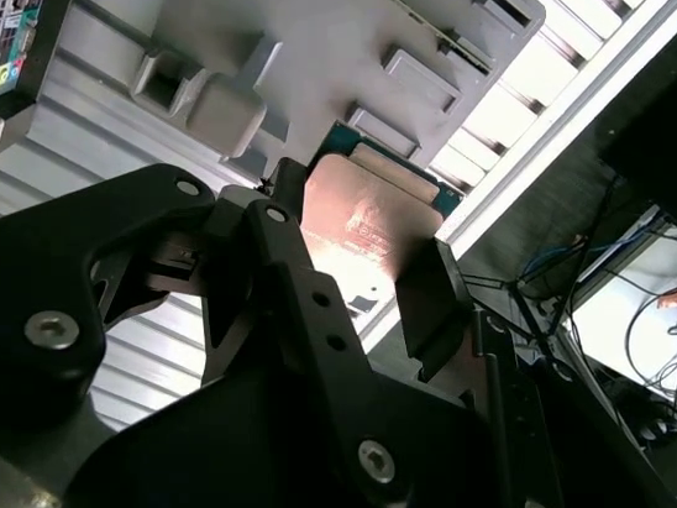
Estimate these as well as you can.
Camera-to-pixel (267, 172) range? A rough figure will do. -> 15 in
Is pixel (481, 174) further away from the camera than pixel (72, 425)? -> yes
Which is the more faraway one, pixel (155, 12) or pixel (638, 82)? -> pixel (638, 82)
Is pixel (603, 142) further back in the scene than pixel (124, 242)? -> yes
what's the real distance pixel (267, 172) to pixel (155, 12)
A rough figure will do. -> 5 in
Distance, pixel (638, 82) to pixel (124, 242)? A rough figure will do. -> 54 in
